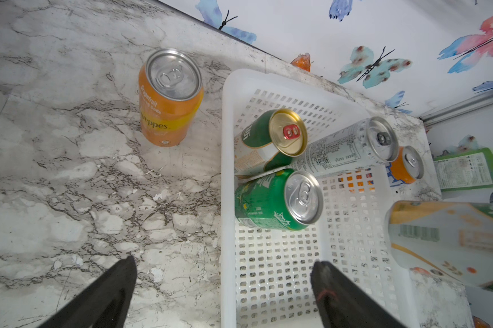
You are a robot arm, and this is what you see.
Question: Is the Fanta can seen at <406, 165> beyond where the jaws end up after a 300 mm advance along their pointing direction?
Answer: No.

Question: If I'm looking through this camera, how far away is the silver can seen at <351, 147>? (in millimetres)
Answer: 231

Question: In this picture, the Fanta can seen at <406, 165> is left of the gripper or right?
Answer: right

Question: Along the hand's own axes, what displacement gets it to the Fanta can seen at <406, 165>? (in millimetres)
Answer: right 289, down 52, forward 202

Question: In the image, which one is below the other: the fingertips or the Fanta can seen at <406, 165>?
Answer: The fingertips.

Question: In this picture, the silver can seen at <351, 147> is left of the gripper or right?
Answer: right

